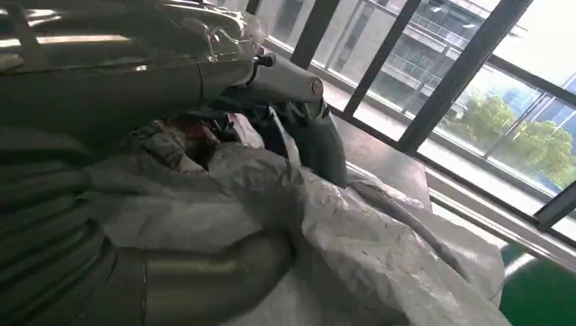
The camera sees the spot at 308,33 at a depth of 239.0 centimeters.
